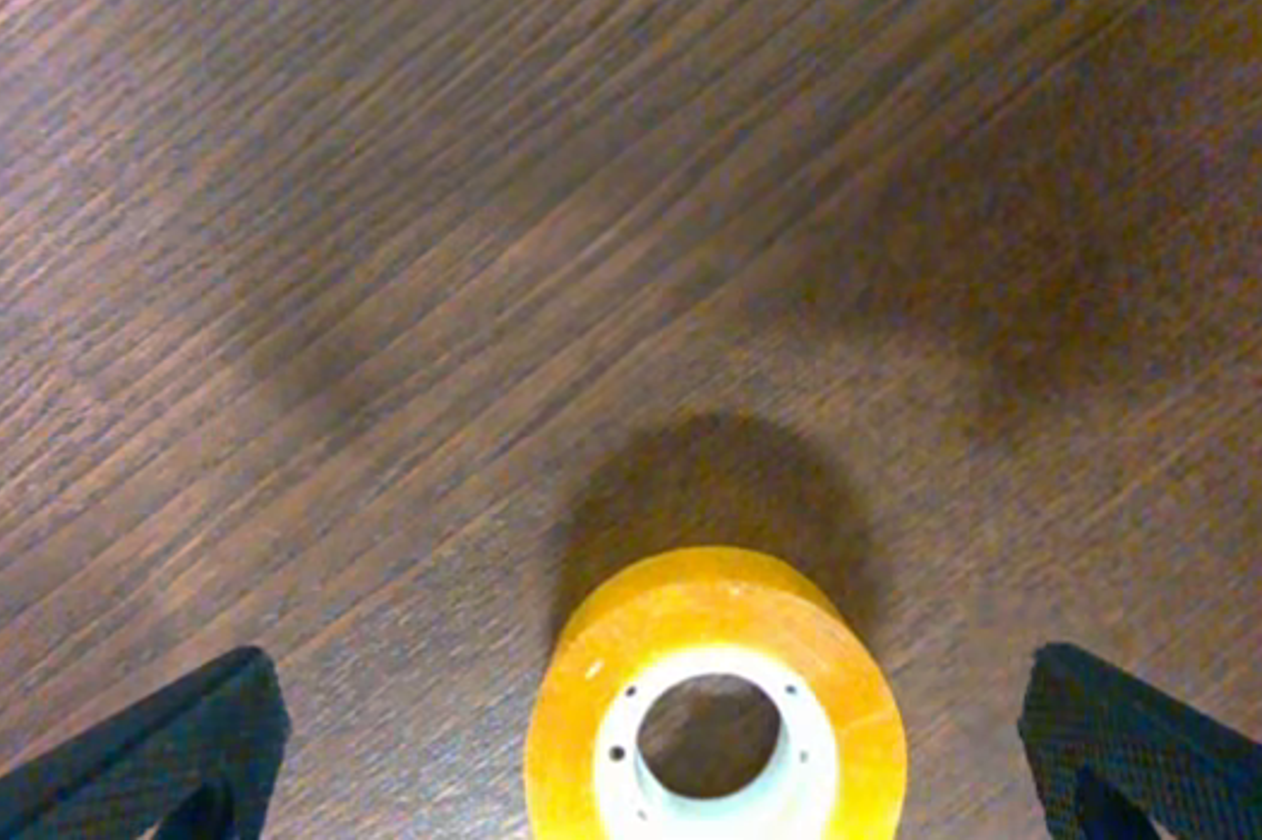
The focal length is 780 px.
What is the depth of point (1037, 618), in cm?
12.8
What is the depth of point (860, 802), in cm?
11.1
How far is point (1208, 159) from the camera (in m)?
0.123
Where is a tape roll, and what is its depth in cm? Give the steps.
Position in the image: (706, 610)
Opposite edges: (541, 693), (888, 693)
Apparent size = 888 − 541 = 347 px
Real size ≈ 4.9 cm
Depth = focal length × real size / apparent size = 780 × 4.9 / 347 = 11.0 cm
